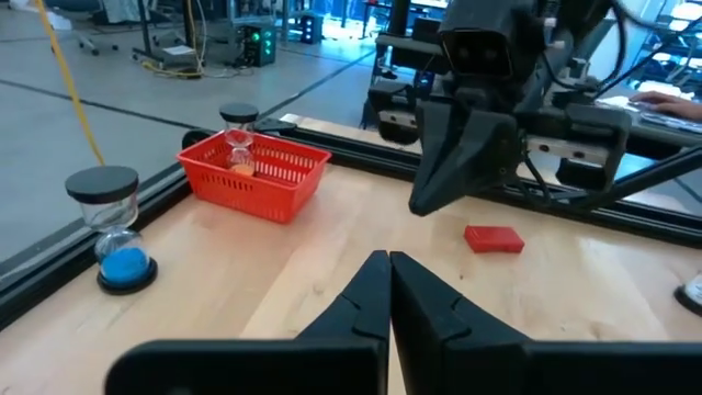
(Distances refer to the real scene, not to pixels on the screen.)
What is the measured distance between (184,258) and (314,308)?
0.454 ft

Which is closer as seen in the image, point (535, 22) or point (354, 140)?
point (535, 22)

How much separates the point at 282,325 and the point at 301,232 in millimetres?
130

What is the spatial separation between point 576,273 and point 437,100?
0.939ft

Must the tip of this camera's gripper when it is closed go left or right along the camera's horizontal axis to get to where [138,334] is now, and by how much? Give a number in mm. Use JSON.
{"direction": "left", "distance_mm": 173}

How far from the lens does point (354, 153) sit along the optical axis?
56.5 centimetres

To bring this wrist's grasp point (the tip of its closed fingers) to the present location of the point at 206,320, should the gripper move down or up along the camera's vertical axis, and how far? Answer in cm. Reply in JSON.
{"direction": "down", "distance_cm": 7.7}

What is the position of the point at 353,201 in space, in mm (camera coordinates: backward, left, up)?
(-475, 0, 0)

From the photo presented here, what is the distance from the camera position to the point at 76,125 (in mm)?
2350

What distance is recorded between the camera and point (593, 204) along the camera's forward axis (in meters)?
0.500

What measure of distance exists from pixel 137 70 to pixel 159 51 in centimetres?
30.1

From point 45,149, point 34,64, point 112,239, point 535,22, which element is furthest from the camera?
point 34,64

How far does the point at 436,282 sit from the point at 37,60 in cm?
467.9

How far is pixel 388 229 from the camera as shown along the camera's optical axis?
42.9 centimetres

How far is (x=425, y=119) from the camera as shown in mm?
256

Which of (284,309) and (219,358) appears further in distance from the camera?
(284,309)

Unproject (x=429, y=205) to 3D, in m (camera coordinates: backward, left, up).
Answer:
(-0.229, -0.049, -0.003)

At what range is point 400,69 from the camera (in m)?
0.974

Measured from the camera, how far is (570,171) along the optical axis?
9.44 inches

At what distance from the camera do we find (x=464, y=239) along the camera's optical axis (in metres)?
0.431

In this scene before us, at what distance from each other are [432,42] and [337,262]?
2.384 ft

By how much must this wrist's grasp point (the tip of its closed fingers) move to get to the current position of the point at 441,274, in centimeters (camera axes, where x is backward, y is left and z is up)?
(-26.3, -8.2, -5.8)

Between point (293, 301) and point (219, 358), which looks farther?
point (293, 301)

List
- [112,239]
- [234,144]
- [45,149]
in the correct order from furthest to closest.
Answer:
[45,149] > [234,144] > [112,239]

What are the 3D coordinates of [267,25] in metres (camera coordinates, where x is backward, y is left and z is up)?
(-4.060, 0.997, 2.018)

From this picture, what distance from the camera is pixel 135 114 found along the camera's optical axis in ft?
8.659

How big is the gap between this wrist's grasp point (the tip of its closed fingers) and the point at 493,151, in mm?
161
